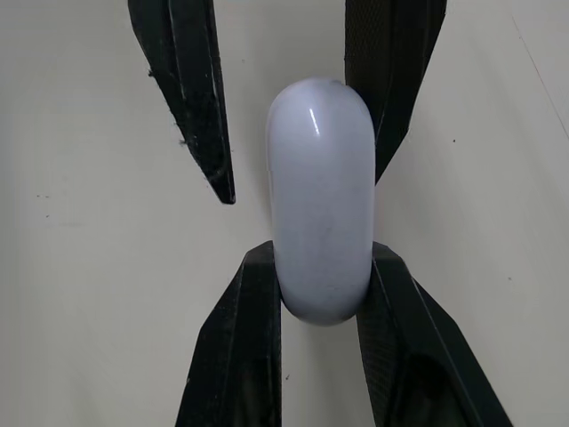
what is distance of the spot at (309, 160) to the camera
Measure in millimetres. Tell me briefly. In this image, the depth of the spot at (309, 160) is roughly 66 millimetres.
How far back from the lens is the spot at (300, 205)? Measure in millimetres. Tell me briefly. The depth of the spot at (300, 205) is 67 millimetres.
Could you check if the spot at (299, 197) is closer to the camera than 150 millimetres? Yes
Is the spot at (377, 95) at less than 30 millimetres from the camera? No
From this vantage point, how far off is the spot at (348, 230)? Measure in millimetres. Tell me briefly. Measured from the camera, the spot at (348, 230) is 68 millimetres away.
Estimate depth: the spot at (355, 306). Measure in millimetres. Tell me briefly. The camera is separated from the spot at (355, 306) by 74 millimetres.
Based on this photo, what's the distance between the spot at (299, 197) and the spot at (309, 160)? Measure in millimetres. Tell me briefly. distance from the spot at (299, 197) to the spot at (309, 160) is roughly 7 millimetres
